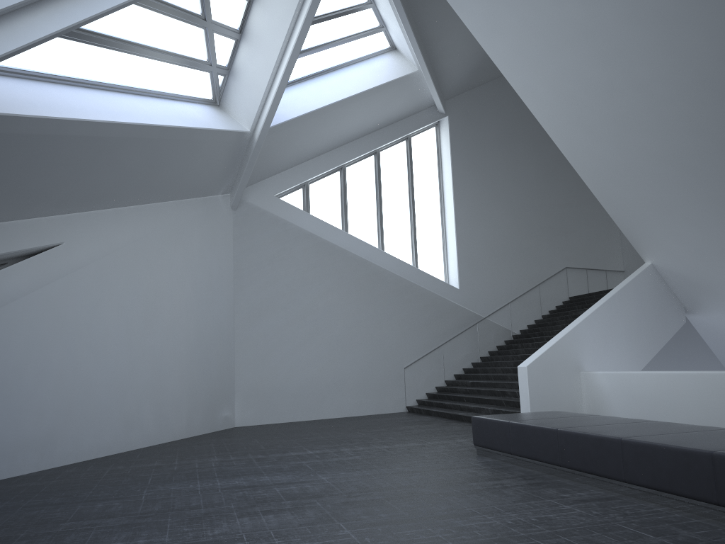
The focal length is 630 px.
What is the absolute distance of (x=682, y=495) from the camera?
5601mm

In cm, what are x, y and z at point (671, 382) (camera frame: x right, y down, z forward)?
(531, 189, 1078)

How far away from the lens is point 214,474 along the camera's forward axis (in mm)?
8605

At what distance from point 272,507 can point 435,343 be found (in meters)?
13.4

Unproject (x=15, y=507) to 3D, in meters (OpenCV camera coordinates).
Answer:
(-3.85, 2.61, 6.96)

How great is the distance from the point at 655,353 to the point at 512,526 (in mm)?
11837

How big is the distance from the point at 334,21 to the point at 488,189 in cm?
845

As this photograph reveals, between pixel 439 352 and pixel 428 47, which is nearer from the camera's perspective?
pixel 428 47

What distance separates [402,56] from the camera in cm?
1841

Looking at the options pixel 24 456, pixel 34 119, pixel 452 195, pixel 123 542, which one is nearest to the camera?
pixel 123 542

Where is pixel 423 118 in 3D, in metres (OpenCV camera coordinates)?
(2.00, -5.00, 20.49)

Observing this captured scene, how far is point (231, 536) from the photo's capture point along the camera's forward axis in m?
5.38

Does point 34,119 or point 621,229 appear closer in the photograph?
point 34,119

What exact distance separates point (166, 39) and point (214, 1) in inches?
50.1

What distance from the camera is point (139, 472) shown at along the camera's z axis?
9.06m

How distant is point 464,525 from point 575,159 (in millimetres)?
10812

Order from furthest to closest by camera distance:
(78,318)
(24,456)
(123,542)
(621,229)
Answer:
(621,229) → (78,318) → (24,456) → (123,542)

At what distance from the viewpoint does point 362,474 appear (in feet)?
26.7

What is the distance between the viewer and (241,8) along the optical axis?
43.0 ft

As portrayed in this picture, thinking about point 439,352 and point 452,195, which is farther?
point 452,195

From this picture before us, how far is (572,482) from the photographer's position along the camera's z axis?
7.09 meters

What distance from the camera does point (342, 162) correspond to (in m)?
18.6

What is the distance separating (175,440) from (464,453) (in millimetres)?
6507
